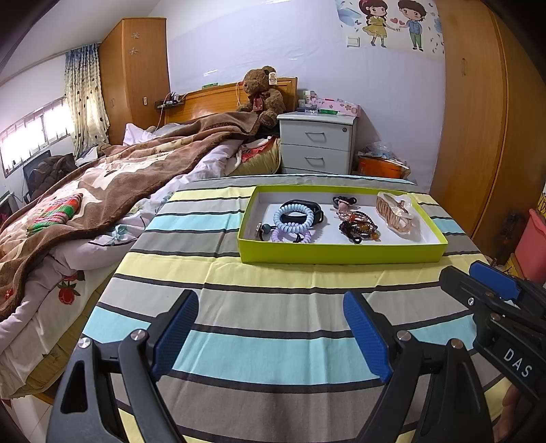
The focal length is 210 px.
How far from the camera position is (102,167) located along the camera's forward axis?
1096 millimetres

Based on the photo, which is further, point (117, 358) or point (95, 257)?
point (95, 257)

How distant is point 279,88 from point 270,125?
419 millimetres

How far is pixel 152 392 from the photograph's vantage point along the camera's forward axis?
0.040 metres

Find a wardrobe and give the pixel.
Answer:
[477,136]

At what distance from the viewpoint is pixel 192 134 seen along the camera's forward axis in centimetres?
118.7

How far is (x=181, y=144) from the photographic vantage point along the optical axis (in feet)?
3.376

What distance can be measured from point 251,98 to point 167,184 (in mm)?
929

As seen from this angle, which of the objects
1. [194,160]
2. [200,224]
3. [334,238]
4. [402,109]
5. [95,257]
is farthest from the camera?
[402,109]

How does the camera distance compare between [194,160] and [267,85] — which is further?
[267,85]

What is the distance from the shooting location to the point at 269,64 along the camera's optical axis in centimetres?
121.0

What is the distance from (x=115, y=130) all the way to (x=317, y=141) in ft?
7.267

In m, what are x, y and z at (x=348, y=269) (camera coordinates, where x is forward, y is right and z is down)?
(0.232, 0.092, 0.040)

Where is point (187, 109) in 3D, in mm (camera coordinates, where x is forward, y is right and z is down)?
(1650, -792, -1201)

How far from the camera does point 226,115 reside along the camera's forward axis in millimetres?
1080

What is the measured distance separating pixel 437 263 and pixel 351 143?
0.881 metres

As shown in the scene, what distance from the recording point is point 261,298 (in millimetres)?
207

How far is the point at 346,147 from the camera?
94.0cm
